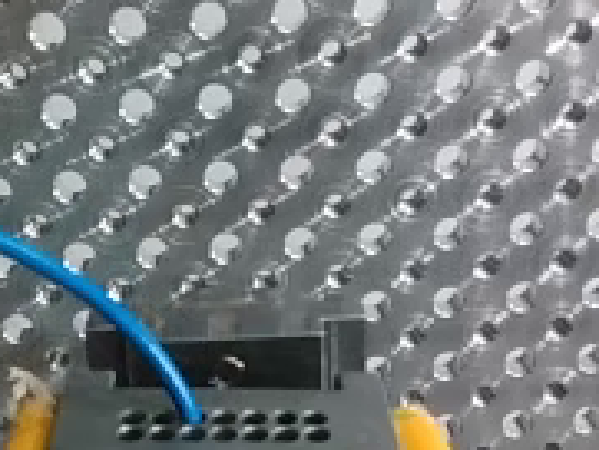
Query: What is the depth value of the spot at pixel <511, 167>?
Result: Roughly 26.5 cm.
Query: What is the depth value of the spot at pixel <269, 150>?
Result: Roughly 25.9 cm.
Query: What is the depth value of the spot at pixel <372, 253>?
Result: Roughly 27.0 cm.
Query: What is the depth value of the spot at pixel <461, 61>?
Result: Roughly 25.6 cm.
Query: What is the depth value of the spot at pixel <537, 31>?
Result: Roughly 25.5 cm.
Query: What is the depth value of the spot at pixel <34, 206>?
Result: Roughly 25.9 cm.
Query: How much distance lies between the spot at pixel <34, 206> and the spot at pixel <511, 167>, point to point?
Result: Roughly 12.5 cm.
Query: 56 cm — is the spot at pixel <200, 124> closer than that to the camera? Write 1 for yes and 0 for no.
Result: 1
